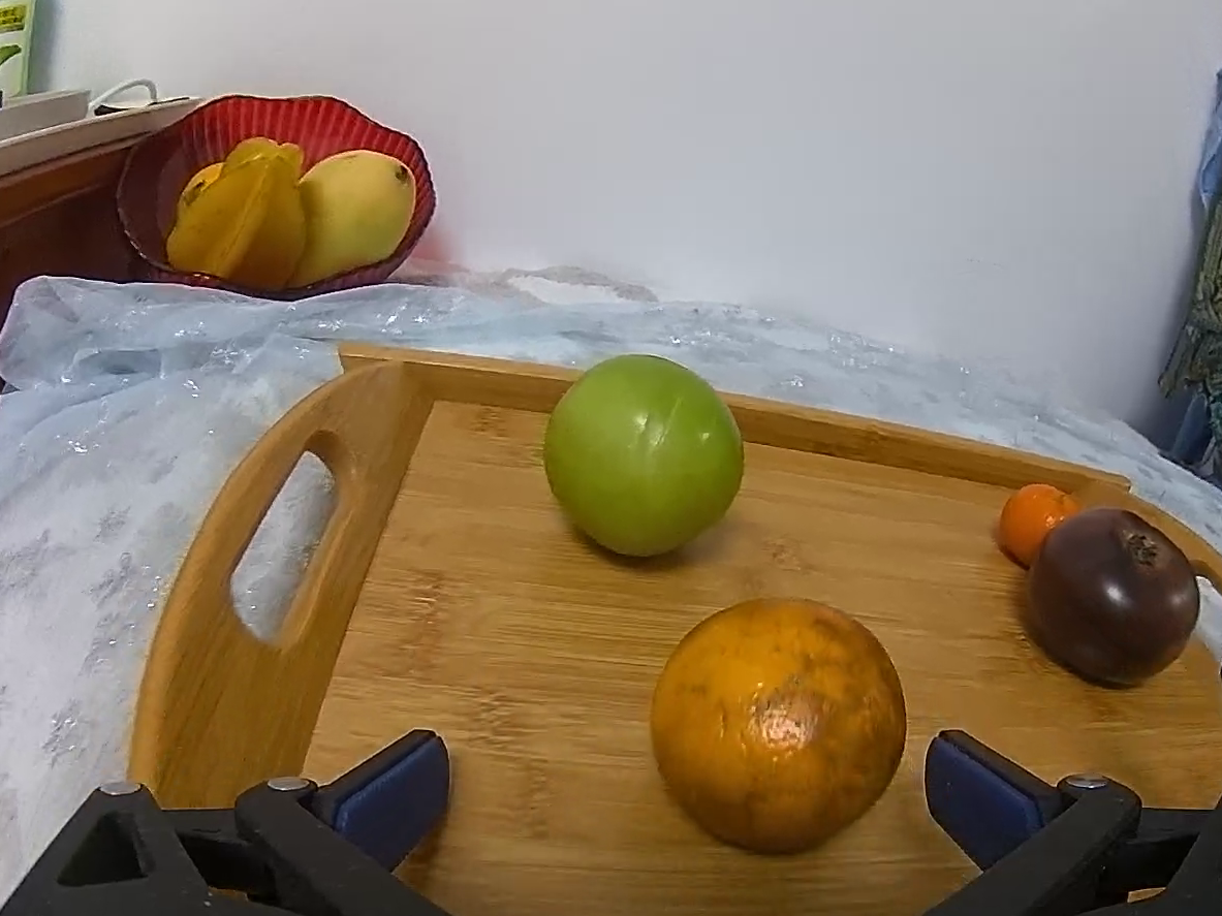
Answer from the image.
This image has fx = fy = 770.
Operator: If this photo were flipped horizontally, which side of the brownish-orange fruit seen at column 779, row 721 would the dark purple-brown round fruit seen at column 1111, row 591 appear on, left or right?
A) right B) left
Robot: B) left
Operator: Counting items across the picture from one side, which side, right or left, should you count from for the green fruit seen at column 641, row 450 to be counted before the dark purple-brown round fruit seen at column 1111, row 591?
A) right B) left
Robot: B) left
